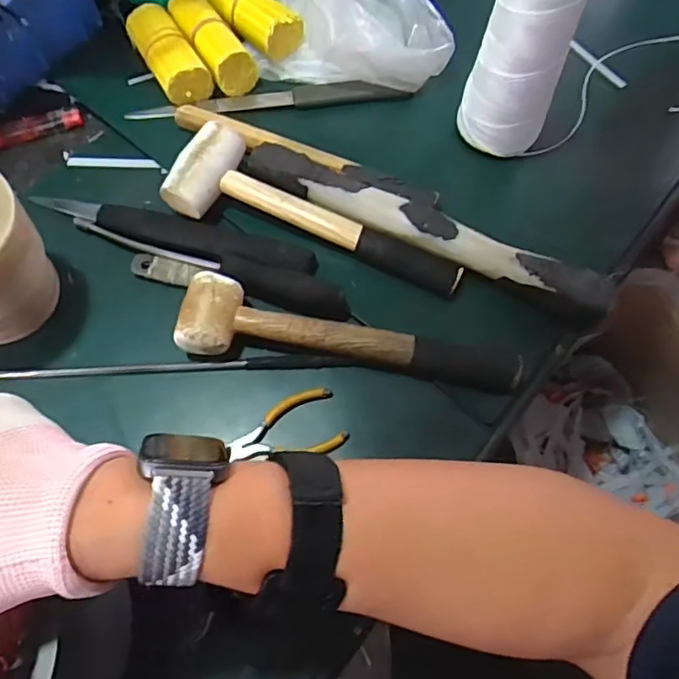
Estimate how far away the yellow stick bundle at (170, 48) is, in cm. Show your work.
Opposite edges: (137, 6), (199, 101)
Real span ≈ 11.4 cm
Span in the image = √((199 - 137)² + (101 - 6)²) = 113 px
Focal length ≈ 560 px
Distance from the camera = focal length · real span / span in the image = 560 · 11.4 / 113 = 56.5 cm
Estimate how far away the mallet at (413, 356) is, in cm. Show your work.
Opposite edges: (180, 307), (512, 391)
Real span ≈ 26.2 cm
Span in the image = √((512 - 180)² + (391 - 307)²) = 342 px
Distance from the camera = focal length · real span / span in the image = 560 · 26.2 / 342 = 42.9 cm
